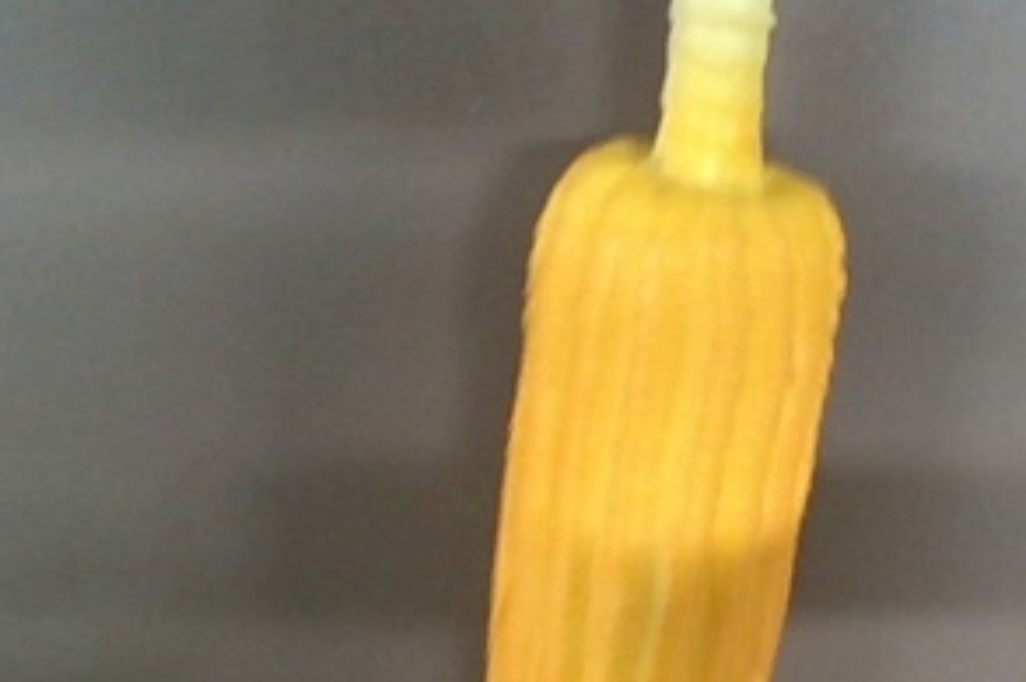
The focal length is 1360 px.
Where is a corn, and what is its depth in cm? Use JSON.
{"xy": [688, 278], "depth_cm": 19.5}
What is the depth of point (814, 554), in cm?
24.7
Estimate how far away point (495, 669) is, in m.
0.230
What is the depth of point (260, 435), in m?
0.244
